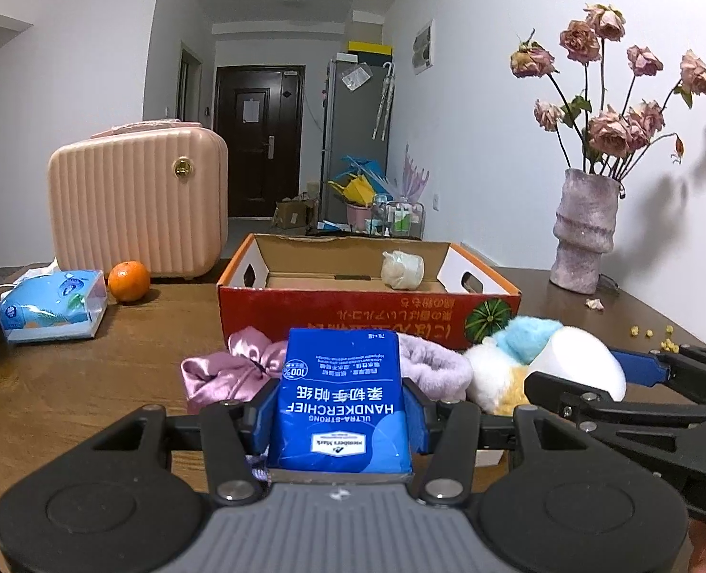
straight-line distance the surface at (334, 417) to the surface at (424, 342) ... 19 cm.
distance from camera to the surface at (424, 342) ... 31 cm.
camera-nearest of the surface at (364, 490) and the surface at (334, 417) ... The surface at (364, 490).
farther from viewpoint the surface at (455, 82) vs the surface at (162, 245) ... The surface at (455, 82).
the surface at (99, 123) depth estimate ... 206 cm.
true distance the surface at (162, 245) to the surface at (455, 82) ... 175 cm.
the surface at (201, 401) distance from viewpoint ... 22 cm.
